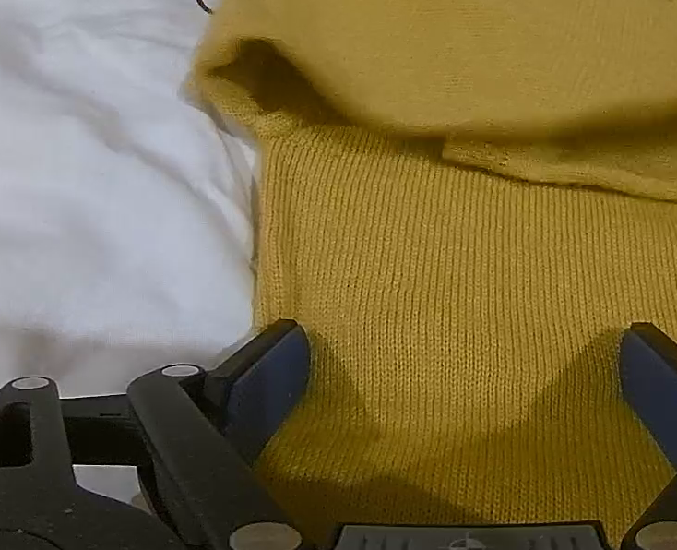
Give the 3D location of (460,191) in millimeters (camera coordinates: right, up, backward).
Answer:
(29, 20, -164)

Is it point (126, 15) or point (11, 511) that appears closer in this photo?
point (11, 511)

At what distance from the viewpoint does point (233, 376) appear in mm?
110

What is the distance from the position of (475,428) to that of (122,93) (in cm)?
13.6

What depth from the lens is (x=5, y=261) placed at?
15.3 centimetres

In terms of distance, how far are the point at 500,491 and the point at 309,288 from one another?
5.9 cm

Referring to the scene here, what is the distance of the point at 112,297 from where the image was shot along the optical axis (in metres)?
0.149

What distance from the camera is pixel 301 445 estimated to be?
133 mm

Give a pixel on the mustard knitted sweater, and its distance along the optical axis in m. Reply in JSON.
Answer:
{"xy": [566, 267], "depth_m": 0.149}

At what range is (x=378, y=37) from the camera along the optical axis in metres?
0.178

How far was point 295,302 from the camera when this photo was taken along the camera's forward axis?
0.148 metres

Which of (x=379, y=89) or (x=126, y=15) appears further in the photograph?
(x=126, y=15)

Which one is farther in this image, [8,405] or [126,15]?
[126,15]

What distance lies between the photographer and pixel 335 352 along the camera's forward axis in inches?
5.56

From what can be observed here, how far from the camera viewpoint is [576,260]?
150 millimetres

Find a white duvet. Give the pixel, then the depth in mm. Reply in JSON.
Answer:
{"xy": [13, 82], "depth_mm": 192}

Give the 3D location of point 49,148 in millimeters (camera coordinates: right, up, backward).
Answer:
(-81, 32, -175)
